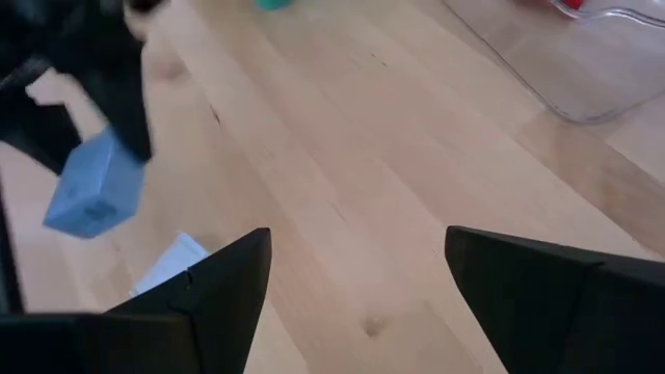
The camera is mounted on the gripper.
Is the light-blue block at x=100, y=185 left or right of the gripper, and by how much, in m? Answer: Left: 0.147 m.
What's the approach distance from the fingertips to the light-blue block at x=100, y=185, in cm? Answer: 8.9 cm.
